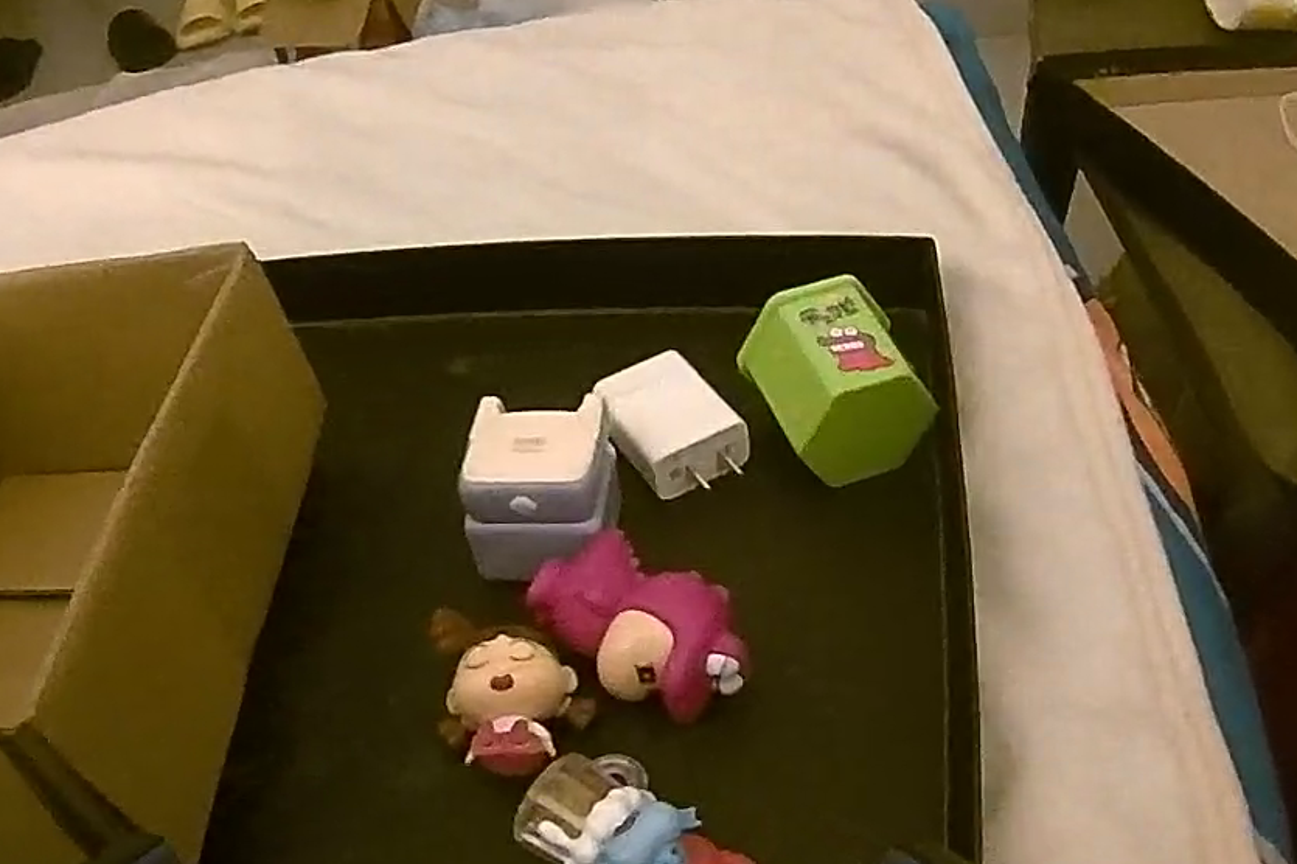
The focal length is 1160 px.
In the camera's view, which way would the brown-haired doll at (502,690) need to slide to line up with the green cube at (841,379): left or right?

right

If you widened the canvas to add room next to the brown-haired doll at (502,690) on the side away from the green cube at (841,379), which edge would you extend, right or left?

left

